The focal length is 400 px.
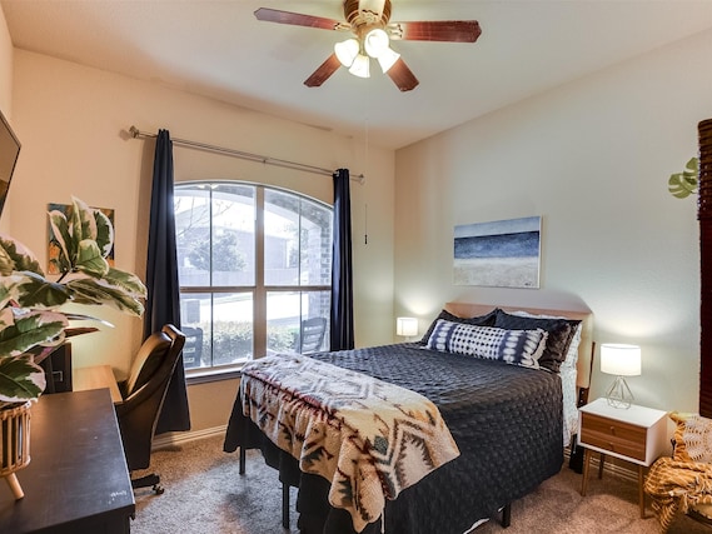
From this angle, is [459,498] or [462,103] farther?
[462,103]

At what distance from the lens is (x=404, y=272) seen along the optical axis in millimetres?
4592

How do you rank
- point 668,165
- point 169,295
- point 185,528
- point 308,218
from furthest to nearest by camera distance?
point 308,218
point 169,295
point 668,165
point 185,528

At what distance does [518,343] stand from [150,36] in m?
3.16

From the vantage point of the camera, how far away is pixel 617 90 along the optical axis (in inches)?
112

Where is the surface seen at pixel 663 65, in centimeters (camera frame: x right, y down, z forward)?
(204, -134, 263)

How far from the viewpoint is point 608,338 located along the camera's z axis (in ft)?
9.33

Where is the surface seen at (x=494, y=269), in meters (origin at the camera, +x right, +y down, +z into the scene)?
(1.25, 0.02, 3.59)

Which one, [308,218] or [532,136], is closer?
[532,136]

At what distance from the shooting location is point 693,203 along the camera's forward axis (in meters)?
2.48

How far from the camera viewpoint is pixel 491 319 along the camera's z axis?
3.28 metres

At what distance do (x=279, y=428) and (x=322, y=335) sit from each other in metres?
2.12

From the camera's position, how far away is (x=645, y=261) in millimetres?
2677

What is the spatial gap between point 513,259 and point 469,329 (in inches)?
31.0

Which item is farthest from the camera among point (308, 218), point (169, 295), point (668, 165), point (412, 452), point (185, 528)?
point (308, 218)

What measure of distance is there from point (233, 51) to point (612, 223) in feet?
9.58

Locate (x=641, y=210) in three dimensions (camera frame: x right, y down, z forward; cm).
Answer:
(195, -39, 271)

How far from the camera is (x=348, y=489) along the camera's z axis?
5.32 ft

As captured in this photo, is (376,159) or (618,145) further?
(376,159)

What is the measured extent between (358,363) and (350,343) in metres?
1.33

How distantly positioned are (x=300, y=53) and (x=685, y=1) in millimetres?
2255

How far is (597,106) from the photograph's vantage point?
9.68 ft

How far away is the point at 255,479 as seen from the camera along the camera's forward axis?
2.65 metres
